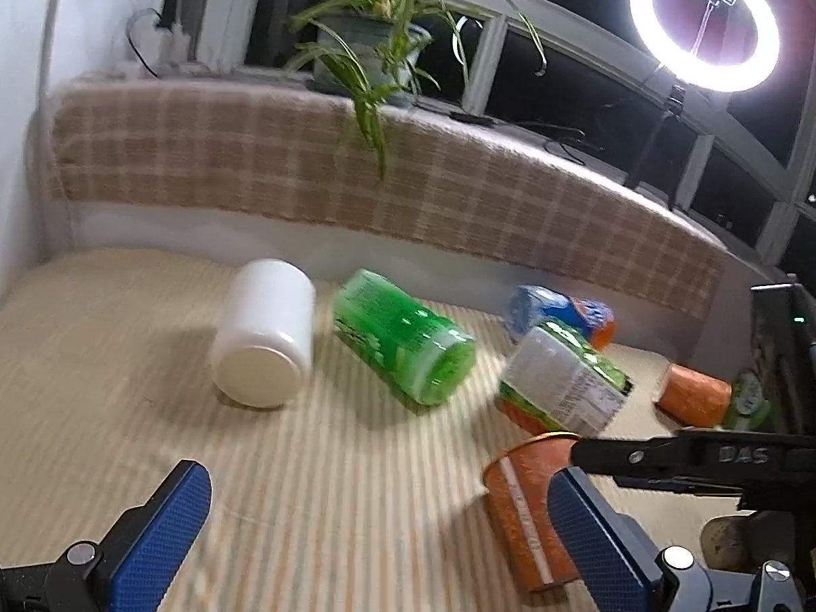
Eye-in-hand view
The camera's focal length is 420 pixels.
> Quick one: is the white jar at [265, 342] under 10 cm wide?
yes
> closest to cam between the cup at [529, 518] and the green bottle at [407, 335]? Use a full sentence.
When the cup at [529, 518] and the green bottle at [407, 335] are compared by distance to the camera, the closer is the cup.
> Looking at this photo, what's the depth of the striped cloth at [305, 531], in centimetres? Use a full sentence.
The estimated depth of the striped cloth at [305, 531] from the camera is 22.0 cm.
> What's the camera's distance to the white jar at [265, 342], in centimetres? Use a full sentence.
The white jar at [265, 342] is at a depth of 25.5 cm.
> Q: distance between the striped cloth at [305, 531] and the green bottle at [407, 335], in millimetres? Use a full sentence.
The Euclidean distance from the striped cloth at [305, 531] to the green bottle at [407, 335] measures 157 mm.
